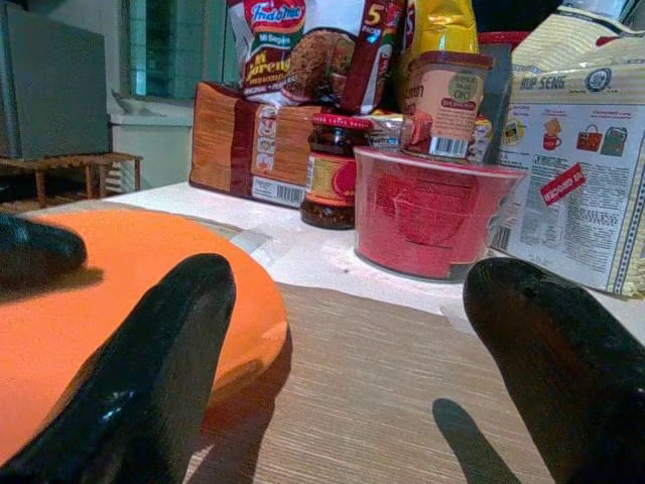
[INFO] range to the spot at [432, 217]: 28 cm
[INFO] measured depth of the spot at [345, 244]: 36 cm
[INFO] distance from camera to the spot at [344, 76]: 41 cm
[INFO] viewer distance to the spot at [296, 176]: 45 cm
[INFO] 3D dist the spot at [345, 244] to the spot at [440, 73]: 16 cm
